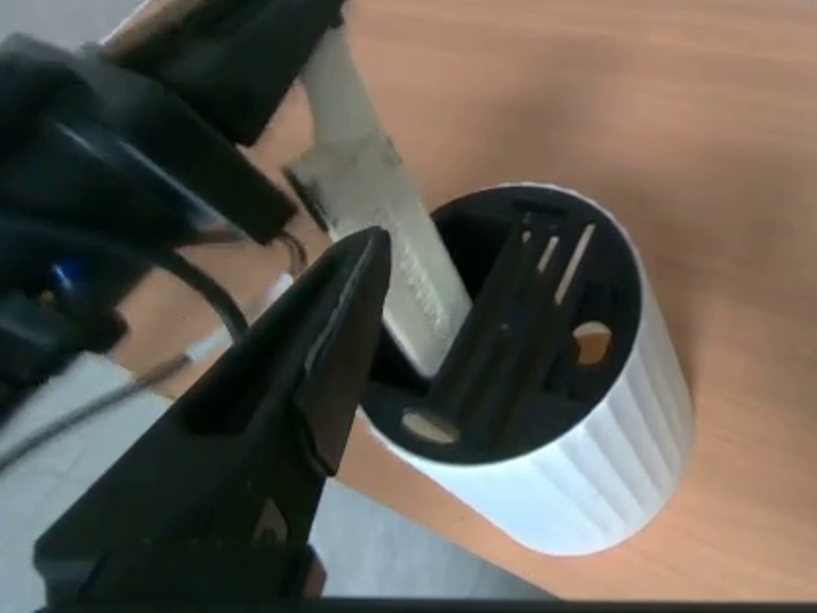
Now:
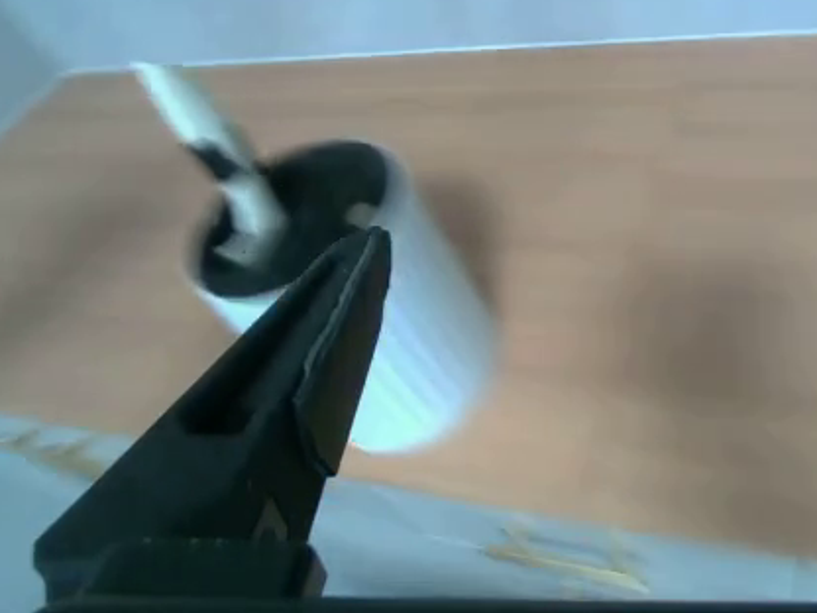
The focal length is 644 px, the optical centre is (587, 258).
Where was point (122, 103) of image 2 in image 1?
out of view
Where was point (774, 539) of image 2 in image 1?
out of view
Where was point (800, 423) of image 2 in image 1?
out of view
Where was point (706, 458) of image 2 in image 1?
out of view
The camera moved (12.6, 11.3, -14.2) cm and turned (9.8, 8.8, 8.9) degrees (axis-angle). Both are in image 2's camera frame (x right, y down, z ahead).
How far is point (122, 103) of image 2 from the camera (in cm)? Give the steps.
Same point in image 1: out of view, so can't triangulate
Depth ≈ 103.0 cm
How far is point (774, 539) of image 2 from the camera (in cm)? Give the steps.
Same point in image 1: out of view, so can't triangulate
Depth ≈ 44.7 cm
